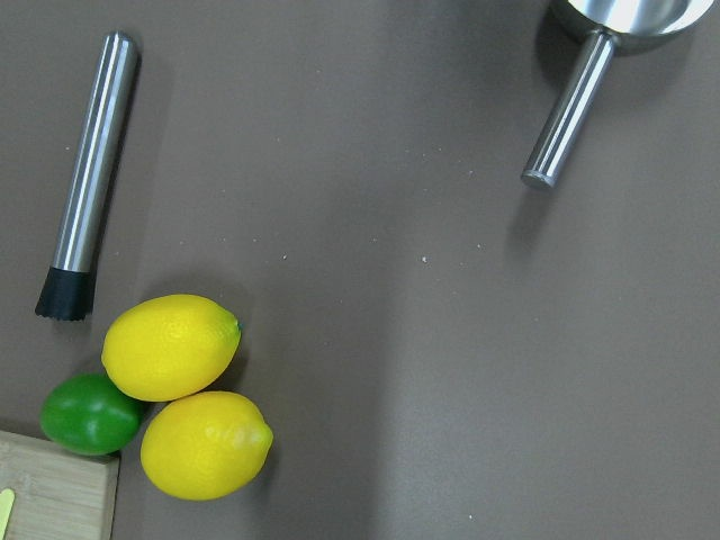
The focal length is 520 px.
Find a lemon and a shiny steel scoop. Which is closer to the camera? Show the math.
Lemon: pixel (173, 342), depth ≈ 31.8 cm
Shiny steel scoop: pixel (611, 27), depth ≈ 28.8 cm
Depths: 28.8 < 31.8
Closer: shiny steel scoop
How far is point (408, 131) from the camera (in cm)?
35.3
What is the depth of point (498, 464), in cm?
34.4
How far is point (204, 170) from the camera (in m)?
0.373
